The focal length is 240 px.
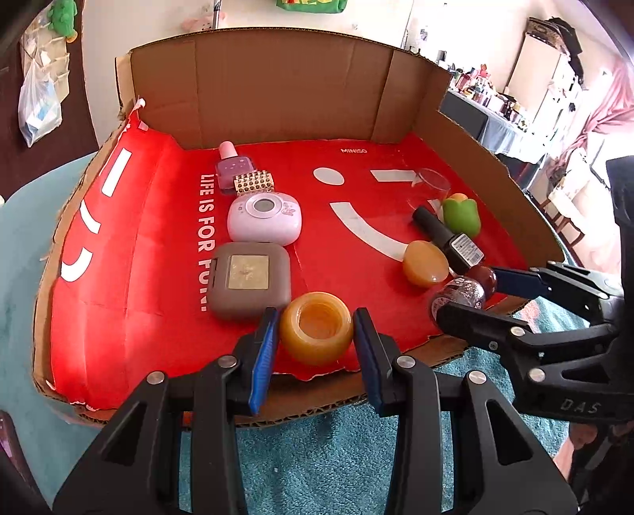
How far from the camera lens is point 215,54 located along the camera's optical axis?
0.535 feet

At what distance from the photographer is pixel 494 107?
46.98 inches

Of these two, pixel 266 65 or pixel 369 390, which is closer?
pixel 369 390

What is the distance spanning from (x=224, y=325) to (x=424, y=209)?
187mm

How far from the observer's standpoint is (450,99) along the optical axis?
38.00 inches

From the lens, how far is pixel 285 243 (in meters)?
0.160

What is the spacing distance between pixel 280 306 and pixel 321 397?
0.178ft

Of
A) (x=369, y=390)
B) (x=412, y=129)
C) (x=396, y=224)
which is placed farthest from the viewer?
(x=412, y=129)

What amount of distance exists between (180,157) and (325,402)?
10.19 inches

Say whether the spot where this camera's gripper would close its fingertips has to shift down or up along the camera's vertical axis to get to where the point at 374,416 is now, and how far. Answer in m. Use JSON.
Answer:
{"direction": "down", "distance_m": 0.059}

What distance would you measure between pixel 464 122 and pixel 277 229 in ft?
4.197

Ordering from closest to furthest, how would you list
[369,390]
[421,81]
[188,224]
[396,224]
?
[369,390]
[188,224]
[396,224]
[421,81]

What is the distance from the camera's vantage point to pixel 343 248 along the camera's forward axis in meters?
0.180

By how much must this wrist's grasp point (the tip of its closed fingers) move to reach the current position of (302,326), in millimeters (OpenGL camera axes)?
(-5, 1, 22)

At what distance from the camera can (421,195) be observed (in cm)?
25.0

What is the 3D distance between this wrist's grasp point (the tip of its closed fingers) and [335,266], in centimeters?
4.9

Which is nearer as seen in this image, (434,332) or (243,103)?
(434,332)

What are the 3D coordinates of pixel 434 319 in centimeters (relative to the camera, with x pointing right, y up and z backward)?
(7.0, -3.8, -12.6)

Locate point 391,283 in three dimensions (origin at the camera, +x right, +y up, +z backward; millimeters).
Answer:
(55, -22, -169)

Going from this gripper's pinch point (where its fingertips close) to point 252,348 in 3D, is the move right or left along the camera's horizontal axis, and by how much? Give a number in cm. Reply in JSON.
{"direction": "left", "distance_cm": 2.3}

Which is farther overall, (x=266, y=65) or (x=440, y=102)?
(x=440, y=102)

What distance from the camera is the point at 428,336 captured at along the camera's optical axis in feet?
0.465

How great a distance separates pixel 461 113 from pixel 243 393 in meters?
1.386

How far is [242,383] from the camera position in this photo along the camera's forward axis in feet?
0.231

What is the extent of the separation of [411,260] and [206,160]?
0.724 ft

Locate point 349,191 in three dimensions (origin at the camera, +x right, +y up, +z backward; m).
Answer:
(0.034, 0.060, -0.228)

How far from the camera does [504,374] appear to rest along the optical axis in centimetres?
13.3
